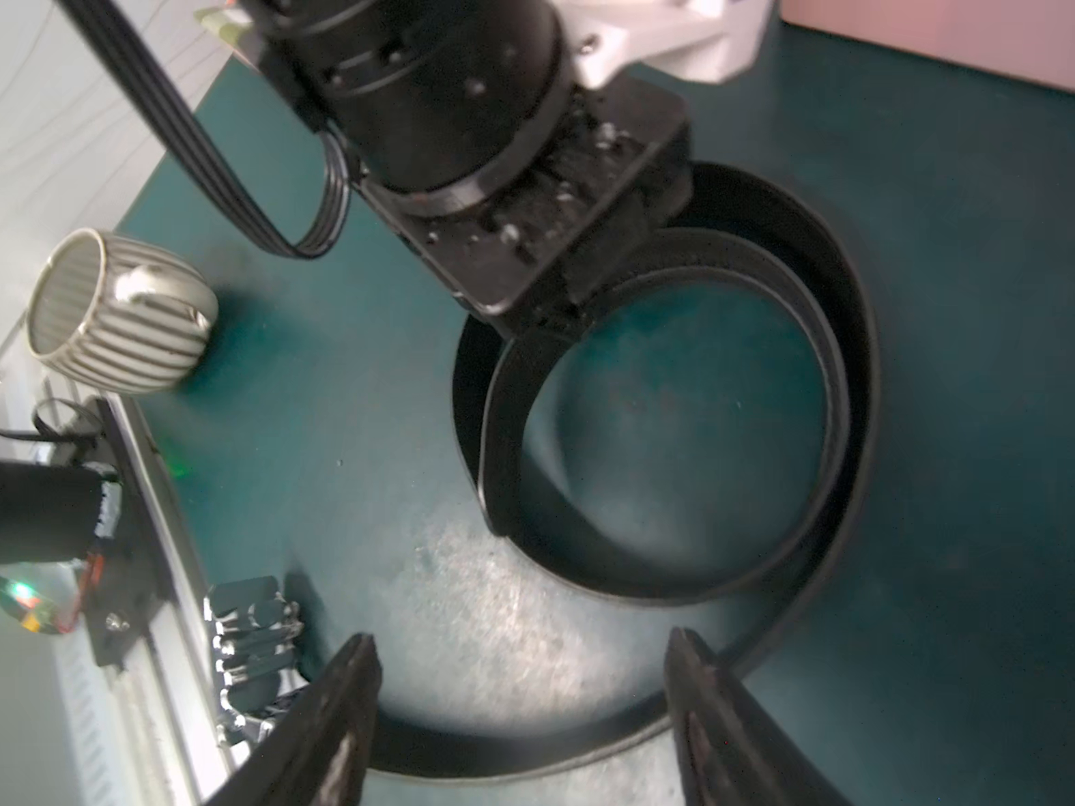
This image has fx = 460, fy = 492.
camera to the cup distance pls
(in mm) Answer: 295 mm
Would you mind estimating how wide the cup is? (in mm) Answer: 124 mm
